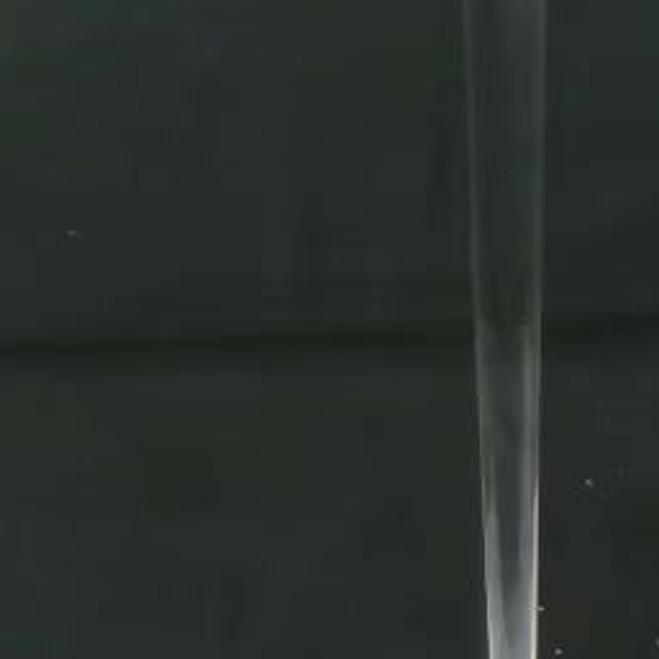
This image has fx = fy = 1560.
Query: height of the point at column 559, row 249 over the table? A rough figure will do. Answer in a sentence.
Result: Relative to the table, the height of the point at column 559, row 249 is 0 inches.
